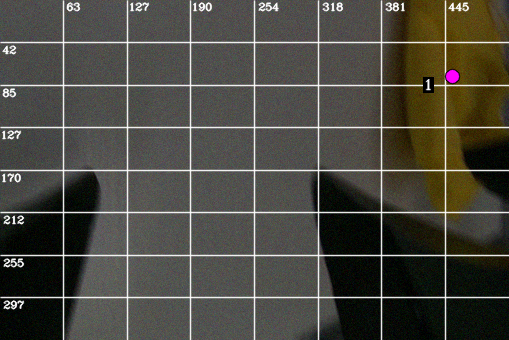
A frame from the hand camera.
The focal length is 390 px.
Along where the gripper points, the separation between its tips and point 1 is 8.6in.
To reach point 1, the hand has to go right.
